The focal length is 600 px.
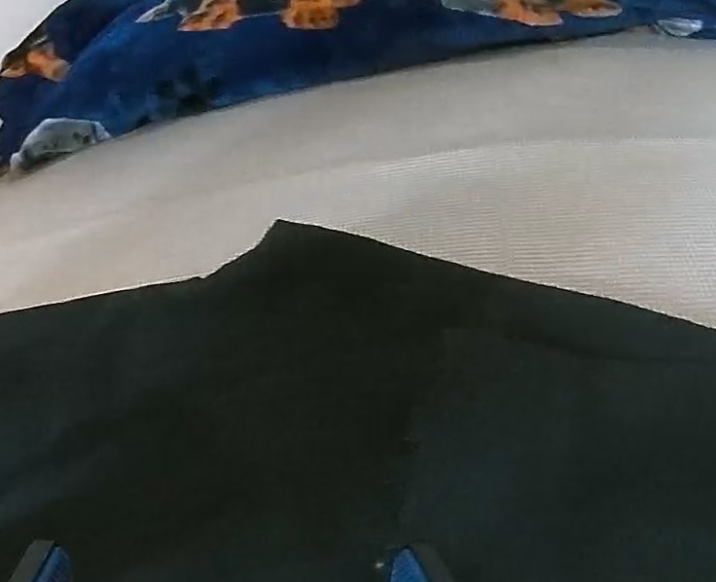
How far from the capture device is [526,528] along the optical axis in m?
0.165

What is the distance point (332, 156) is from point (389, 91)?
0.103 metres

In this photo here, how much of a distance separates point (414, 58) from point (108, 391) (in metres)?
0.379

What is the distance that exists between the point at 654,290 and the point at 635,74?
0.246 m

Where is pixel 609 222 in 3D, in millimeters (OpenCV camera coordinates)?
(128, -38, 283)

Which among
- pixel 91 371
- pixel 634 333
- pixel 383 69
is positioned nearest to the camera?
pixel 634 333

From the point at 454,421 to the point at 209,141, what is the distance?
0.369 m

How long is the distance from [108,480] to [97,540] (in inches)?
1.06

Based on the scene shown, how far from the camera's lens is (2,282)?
41.2 cm

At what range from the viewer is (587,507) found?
0.546ft

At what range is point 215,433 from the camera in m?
0.216

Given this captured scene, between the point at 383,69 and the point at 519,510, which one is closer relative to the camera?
the point at 519,510

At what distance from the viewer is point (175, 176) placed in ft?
1.483

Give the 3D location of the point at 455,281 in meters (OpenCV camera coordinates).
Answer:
(0.040, -0.004, 0.245)

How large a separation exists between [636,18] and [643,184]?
0.819 ft

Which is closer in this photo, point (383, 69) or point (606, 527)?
point (606, 527)

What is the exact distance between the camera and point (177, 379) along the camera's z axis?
0.241 metres

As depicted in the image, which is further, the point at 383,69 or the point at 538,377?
the point at 383,69

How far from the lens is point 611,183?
307 millimetres

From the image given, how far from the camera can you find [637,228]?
27.5cm

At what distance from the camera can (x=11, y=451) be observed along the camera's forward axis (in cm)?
23.1

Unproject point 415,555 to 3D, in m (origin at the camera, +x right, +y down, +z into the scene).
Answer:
(0.013, 0.049, 0.106)

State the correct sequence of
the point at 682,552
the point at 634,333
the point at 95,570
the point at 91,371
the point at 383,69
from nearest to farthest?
the point at 682,552 → the point at 95,570 → the point at 634,333 → the point at 91,371 → the point at 383,69
